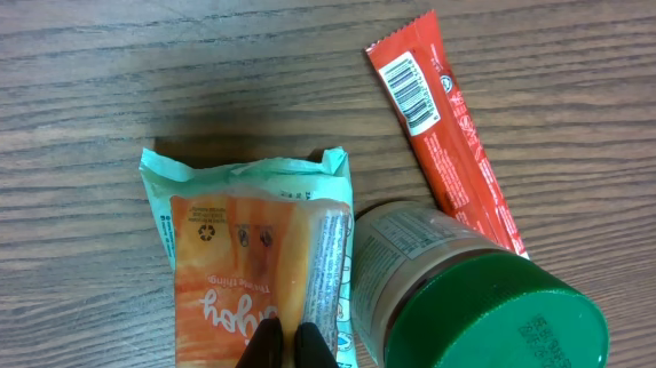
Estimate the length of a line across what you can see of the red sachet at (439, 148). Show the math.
Real size ≈ 2.8 cm
Edge pixels: (417, 157), (477, 134)
Size in pixels = √((477 - 417)² + (157 - 134)²) = 64 px
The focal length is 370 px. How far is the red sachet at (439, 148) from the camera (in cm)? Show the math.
Depth = focal length × real size / size in pixels = 370 × 2.8 / 64 = 16.2 cm
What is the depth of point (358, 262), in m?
0.15
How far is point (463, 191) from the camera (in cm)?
17.2
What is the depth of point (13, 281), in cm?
15.0
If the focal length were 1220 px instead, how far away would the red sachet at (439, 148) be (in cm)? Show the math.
Depth = focal length × real size / size in pixels = 1220 × 2.8 / 64 = 53.4 cm
